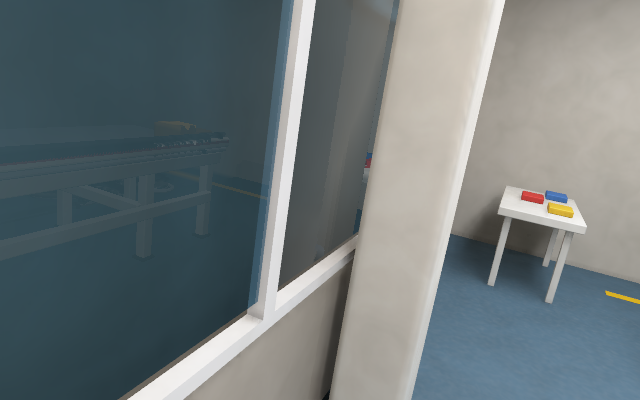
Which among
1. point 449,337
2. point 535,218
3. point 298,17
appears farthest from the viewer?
point 535,218

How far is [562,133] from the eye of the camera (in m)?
4.902

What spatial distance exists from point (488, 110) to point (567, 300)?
2.268 meters

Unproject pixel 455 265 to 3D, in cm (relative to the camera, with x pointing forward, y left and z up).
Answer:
(456.1, -139.2, -67.3)

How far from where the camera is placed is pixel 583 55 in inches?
184.75

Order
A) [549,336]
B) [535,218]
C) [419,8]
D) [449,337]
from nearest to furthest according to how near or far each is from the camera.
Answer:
1. [419,8]
2. [449,337]
3. [549,336]
4. [535,218]

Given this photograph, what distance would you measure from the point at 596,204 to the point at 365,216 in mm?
4142

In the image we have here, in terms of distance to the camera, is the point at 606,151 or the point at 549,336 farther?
the point at 606,151

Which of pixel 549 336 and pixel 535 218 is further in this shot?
pixel 535 218

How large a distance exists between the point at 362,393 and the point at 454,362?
1.086 meters

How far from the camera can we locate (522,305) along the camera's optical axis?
386.4cm

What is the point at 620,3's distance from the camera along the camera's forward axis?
4.483 metres

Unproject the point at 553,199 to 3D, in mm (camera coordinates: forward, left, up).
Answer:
(4544, -2390, 5)

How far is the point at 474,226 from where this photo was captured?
5.480 meters

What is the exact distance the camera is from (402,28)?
5.504 feet

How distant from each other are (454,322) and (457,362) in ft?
1.778

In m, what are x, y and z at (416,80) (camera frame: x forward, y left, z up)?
(1.690, -0.367, 0.455)

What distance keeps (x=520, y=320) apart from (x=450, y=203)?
2324 mm

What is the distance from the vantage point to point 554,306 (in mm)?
3941

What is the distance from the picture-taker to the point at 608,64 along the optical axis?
15.141 feet

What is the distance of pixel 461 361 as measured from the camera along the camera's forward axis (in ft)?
9.505

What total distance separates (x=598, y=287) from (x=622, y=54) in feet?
7.877

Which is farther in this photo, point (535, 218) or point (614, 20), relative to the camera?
point (614, 20)
